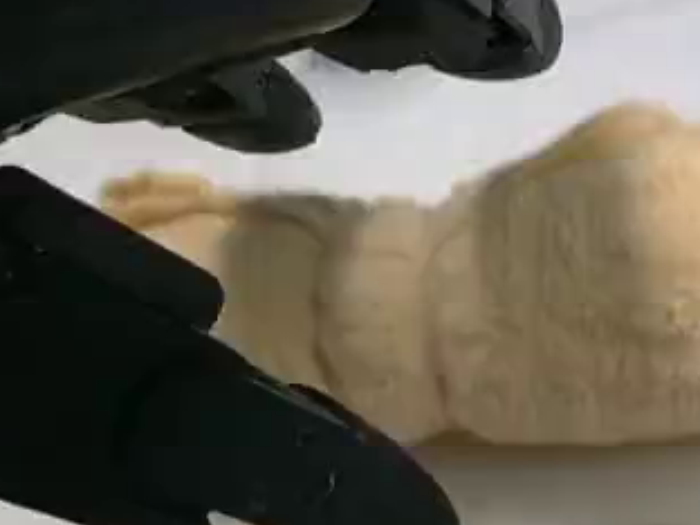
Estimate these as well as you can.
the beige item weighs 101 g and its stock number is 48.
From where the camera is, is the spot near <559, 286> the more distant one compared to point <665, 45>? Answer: no
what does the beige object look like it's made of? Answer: soft, fuzzy fabric
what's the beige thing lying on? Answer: a white surface
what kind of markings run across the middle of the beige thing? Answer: creases or folds
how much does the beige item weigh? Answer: 101 g
